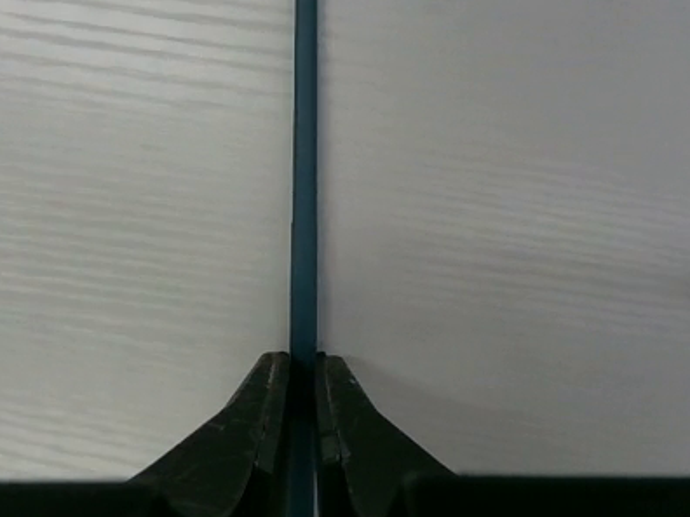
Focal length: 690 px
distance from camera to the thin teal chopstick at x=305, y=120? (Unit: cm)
About 14.8 cm

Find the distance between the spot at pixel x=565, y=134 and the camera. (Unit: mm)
About 153 mm

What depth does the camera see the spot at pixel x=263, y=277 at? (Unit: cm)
About 15.3 cm

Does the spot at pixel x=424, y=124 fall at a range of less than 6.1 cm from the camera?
No

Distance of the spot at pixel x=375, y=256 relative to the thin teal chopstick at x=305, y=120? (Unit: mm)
About 33 mm

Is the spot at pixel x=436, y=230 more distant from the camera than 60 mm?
Yes

